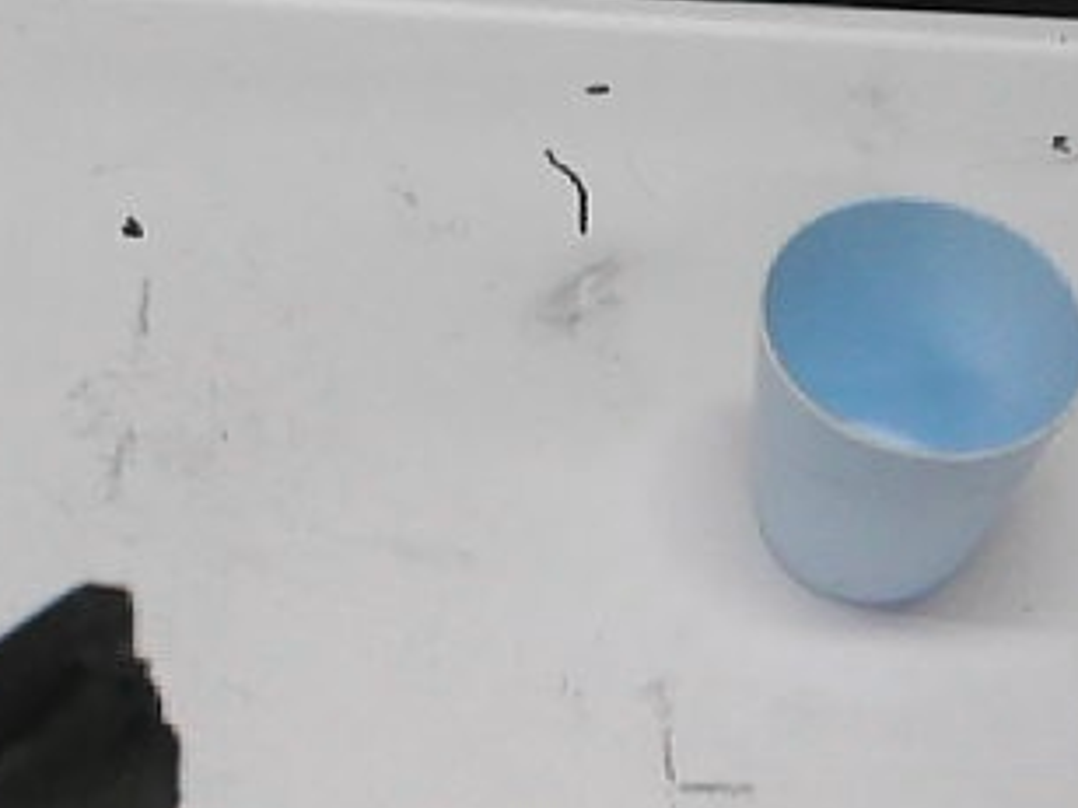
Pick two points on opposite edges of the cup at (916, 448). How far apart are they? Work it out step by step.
Physical size ≈ 9.8 cm
Edges: (908, 599), (931, 200)
Apparent size = √((931 - 908)² + (599 - 200)²) = 400 px
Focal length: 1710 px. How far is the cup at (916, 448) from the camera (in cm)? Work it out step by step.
Depth = focal length × physical size / apparent size = 1710 × 9.8 / 400 = 41.9 cm
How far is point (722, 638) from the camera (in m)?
0.421
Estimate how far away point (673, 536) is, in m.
0.437
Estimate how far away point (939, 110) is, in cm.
54.3
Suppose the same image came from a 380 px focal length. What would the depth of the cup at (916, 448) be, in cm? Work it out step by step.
Depth = focal length × physical size / apparent size = 380 × 9.8 / 400 = 9.3 cm
